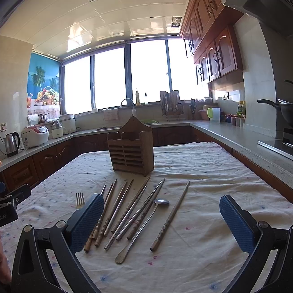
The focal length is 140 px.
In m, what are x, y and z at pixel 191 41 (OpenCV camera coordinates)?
(0.514, -1.341, 1.306)

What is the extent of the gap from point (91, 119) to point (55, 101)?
2.829ft

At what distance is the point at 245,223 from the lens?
0.180 feet

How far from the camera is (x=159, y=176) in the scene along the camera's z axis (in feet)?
1.37

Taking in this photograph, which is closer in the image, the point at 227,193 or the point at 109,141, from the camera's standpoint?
the point at 227,193

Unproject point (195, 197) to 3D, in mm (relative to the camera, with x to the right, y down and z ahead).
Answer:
(109, 115, 282)

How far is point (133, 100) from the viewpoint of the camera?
2083 millimetres

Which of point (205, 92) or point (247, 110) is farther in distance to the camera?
point (205, 92)

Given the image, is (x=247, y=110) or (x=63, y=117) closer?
(x=247, y=110)

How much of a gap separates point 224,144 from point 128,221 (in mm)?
594

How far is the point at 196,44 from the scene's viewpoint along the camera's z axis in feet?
3.92

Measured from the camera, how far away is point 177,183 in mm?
356

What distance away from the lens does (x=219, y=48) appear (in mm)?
904

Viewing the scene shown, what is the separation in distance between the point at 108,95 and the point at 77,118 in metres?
0.64

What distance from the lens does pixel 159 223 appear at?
224 millimetres

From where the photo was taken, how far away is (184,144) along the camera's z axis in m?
0.71

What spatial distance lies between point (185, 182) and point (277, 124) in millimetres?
642
